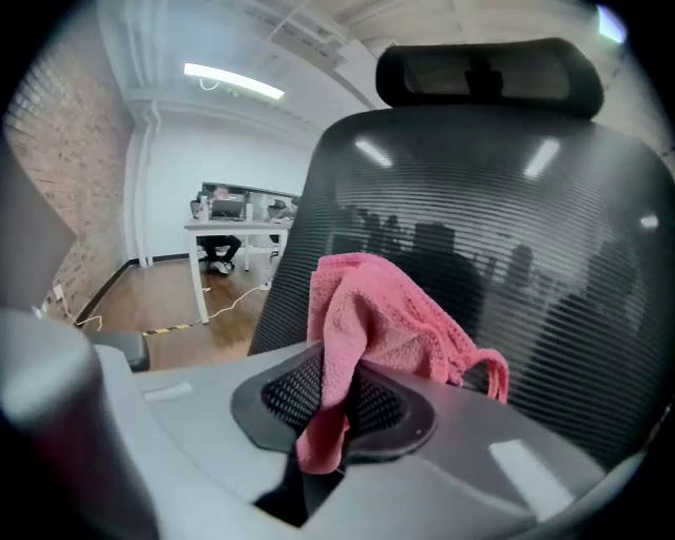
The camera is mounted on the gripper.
Measured from the camera, the surface at (336, 303) is 9.1cm away.
distance from the surface at (290, 210) to the pink cloth at (380, 311) is roughly 292.9cm
The camera sees the pink cloth at (380, 311) at a depth of 8.9cm.
The depth gap between the surface at (369, 274) and the farther surface at (254, 194) is 276.7cm.
